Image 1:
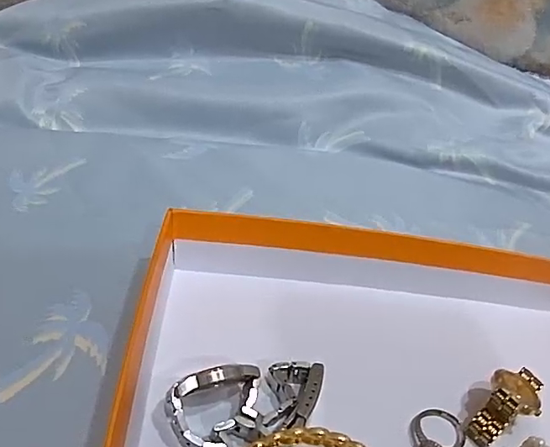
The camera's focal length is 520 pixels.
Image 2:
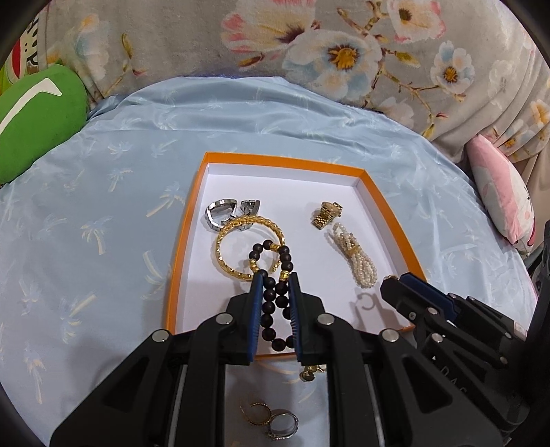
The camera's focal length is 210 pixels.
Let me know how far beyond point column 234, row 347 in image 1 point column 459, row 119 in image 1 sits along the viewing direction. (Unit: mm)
149 millimeters.
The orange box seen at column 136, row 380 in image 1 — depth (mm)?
152 millimeters.
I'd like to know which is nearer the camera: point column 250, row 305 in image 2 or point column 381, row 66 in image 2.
Point column 250, row 305 in image 2.
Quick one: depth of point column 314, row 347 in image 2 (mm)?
64 millimeters.
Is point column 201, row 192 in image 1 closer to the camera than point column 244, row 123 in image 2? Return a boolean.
True
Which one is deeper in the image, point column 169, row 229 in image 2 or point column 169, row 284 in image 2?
Point column 169, row 229 in image 2.
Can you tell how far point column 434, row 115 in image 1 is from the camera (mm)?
340 millimeters.
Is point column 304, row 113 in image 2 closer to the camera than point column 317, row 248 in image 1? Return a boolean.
False
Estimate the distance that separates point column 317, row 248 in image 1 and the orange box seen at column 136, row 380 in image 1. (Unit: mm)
96 millimeters.
